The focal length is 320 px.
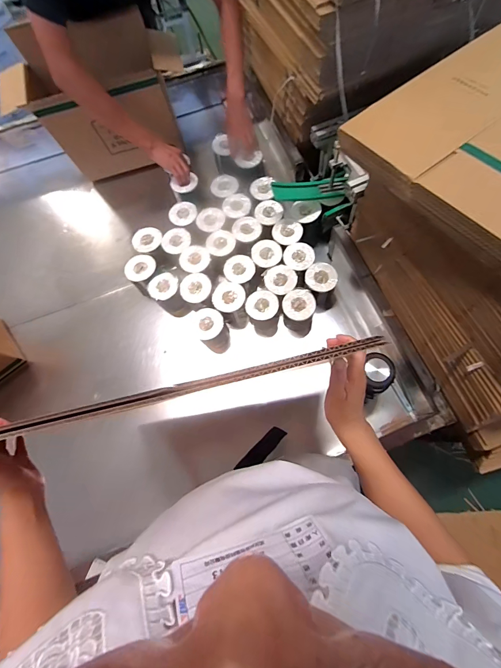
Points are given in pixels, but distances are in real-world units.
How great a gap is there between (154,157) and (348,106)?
0.599 metres

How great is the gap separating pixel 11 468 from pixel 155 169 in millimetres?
1065

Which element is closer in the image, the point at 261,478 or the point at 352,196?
the point at 261,478

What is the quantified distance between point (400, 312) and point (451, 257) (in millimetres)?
207

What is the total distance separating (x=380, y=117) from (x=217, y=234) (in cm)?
55.7

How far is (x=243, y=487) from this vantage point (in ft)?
1.211

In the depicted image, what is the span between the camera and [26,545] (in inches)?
18.04

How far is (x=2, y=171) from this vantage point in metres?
1.288

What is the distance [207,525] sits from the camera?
0.317 meters

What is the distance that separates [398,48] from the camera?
2.359ft

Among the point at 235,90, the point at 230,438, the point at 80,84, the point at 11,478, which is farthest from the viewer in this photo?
the point at 230,438

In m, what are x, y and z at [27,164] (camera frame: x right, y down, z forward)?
(-0.894, -0.686, 1.296)

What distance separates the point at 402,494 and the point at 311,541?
0.194m

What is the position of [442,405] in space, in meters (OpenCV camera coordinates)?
(0.450, 0.164, 0.745)

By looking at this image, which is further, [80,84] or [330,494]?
[80,84]

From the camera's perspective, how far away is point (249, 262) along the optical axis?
95.8 cm

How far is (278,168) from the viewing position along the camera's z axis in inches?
44.91

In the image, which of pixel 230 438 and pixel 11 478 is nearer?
pixel 11 478

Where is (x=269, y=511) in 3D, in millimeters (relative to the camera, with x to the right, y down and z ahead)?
(20, 175, 332)

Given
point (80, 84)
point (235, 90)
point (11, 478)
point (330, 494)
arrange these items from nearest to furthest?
point (330, 494) < point (11, 478) < point (80, 84) < point (235, 90)

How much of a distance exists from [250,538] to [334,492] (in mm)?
105

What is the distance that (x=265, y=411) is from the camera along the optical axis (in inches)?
44.58

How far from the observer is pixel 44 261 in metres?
1.226
